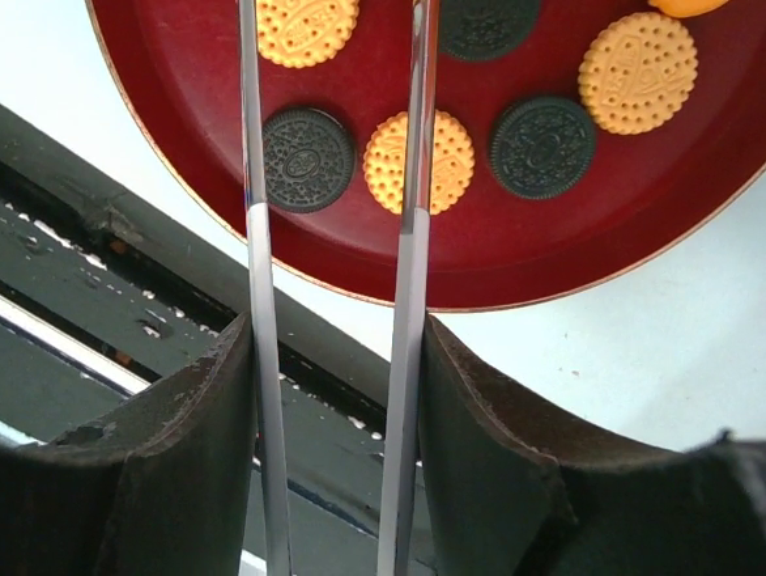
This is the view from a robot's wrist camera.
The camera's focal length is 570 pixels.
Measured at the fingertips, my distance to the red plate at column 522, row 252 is 15.2 centimeters.
